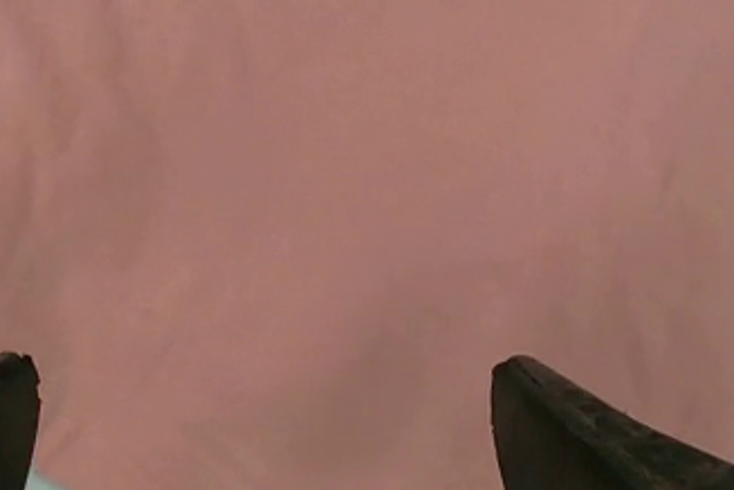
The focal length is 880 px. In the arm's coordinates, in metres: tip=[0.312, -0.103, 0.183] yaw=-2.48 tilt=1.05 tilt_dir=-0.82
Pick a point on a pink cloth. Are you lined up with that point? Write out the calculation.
Pink cloth: pixel (297, 73)
Where the gripper would land, going straight down: (356, 391)
Offset right in the picture ≈ -0.020 m
Offset up in the picture ≈ 0.119 m
Picture right, in the arm's axes = (cos(yaw), sin(yaw)) = (cos(-2.48), sin(-2.48)) = (-0.789, -0.614)
Picture up, in the arm's axes = (-sin(yaw), cos(yaw)) = (0.614, -0.789)
Move = offset right * picture right + offset up * picture up = -0.020 * (-0.789, -0.614) + 0.119 * (0.614, -0.789) = (0.089, -0.082) m
Target = tip + move = (0.312, -0.103) + (0.089, -0.082) = (0.401, -0.185) m
Length of the move = sqrt(0.089^2 + (-0.082)^2) = 0.121 m
Lined up (within 0.02 m)? 0.121 >= 0.02, so no
